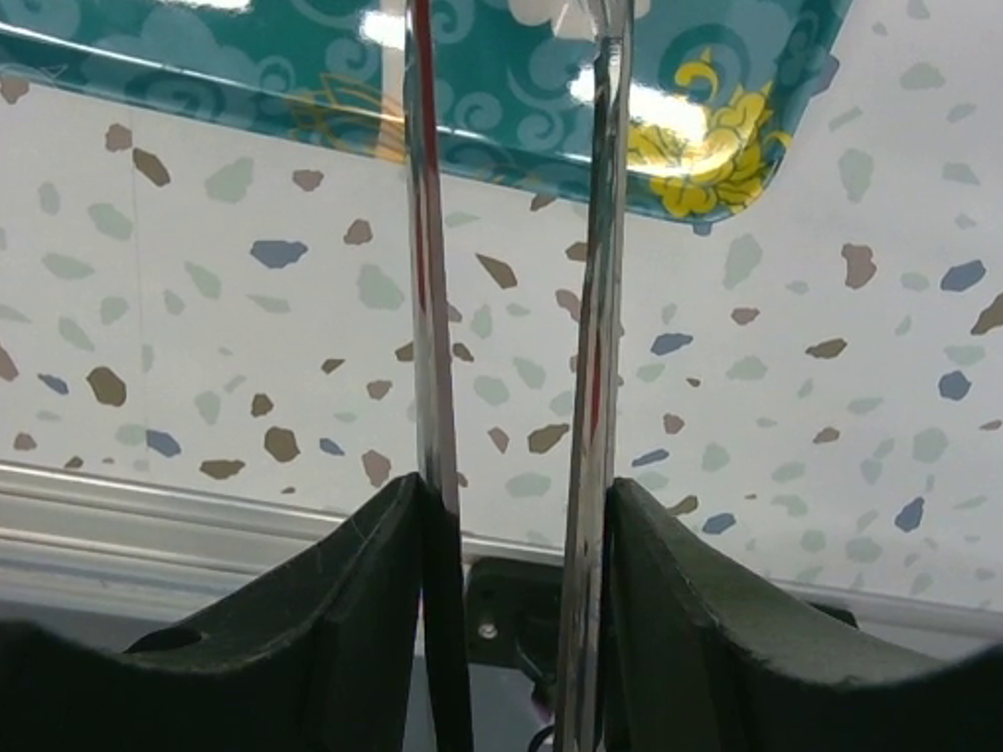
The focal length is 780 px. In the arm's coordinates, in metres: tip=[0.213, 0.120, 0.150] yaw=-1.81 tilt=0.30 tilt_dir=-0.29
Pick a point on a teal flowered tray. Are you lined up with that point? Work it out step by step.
Teal flowered tray: at (145, 10)
Spot straight below the gripper: (512, 226)
Error right in the picture ≈ -0.108 m
Error up in the picture ≈ 0.070 m
Picture right, in the arm's axes = (cos(yaw), sin(yaw)) = (cos(-1.81), sin(-1.81)) = (-0.237, -0.972)
Picture up, in the arm's axes = (-sin(yaw), cos(yaw)) = (0.972, -0.237)
Move = error right · picture right + error up · picture up = -0.108 · (-0.237, -0.972) + 0.070 · (0.972, -0.237) = (0.094, 0.088) m
Goal = tip + move = (0.213, 0.120) + (0.094, 0.088) = (0.307, 0.208) m
Distance to move = √(0.094² + 0.088²) = 0.129 m
Lined up (within 0.02 m)? 0.129 ≥ 0.02, so no
